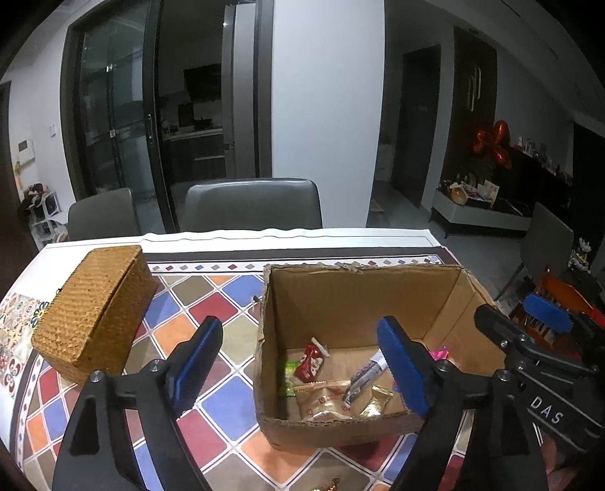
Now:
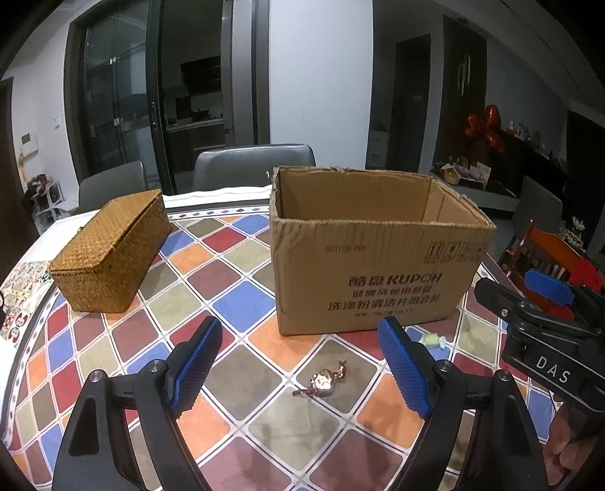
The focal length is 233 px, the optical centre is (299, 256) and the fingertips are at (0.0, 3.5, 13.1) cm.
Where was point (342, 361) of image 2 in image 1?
[335, 479]
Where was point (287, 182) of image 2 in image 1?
[281, 283]
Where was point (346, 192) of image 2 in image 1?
[357, 292]
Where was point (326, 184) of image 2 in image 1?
[332, 286]
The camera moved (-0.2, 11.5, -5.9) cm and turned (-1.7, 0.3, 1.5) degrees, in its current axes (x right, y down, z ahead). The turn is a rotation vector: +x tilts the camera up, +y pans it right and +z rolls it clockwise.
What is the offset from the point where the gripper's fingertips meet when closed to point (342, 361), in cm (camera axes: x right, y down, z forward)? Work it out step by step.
Same point in image 1: (335, 479)
Lens distortion: too large to triangulate
Depth by eye ≈ 21.4 cm
Right of the camera ≈ 4.2 cm
Down from the camera ≈ 10.5 cm
Offset = (right, down, depth) − fingertips = (4.2, 10.5, 21.4) − (0.0, 3.5, 13.1) = (4.2, 7.0, 8.3) cm
Between the fingers? no
